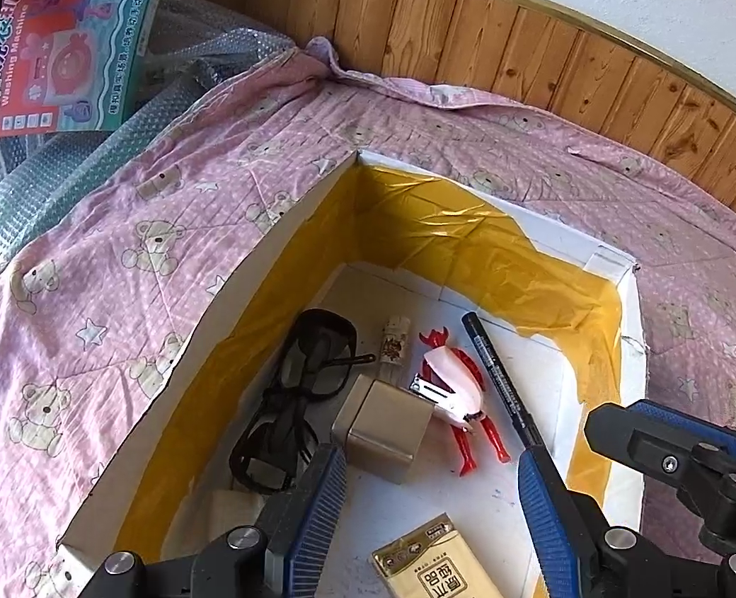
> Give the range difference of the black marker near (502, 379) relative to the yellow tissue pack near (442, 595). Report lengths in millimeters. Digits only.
124
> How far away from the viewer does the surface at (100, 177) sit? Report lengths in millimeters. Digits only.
447
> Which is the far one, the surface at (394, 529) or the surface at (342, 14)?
surface at (342, 14)
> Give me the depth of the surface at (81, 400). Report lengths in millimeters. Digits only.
280
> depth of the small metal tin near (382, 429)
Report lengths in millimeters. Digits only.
248
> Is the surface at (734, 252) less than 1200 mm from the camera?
yes
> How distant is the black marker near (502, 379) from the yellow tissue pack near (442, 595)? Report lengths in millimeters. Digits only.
175
